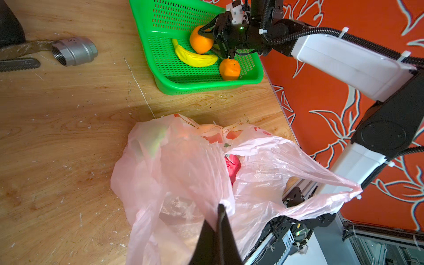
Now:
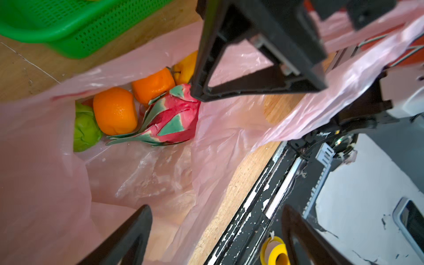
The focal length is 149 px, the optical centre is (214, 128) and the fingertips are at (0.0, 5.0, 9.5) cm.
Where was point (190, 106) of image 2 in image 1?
[232, 167]
